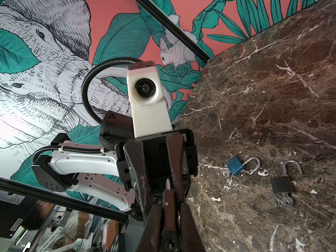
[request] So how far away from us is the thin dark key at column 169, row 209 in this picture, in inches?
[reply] Maybe 3.2 in.
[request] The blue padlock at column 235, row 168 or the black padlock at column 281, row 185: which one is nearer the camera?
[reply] The black padlock sits closer.
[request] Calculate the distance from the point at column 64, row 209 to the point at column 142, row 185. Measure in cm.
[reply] 101.0 cm
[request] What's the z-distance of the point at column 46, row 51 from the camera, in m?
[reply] The depth is 0.626 m.
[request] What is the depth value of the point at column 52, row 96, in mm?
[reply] Estimated at 650 mm.
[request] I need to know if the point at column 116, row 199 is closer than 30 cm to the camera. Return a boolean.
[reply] false
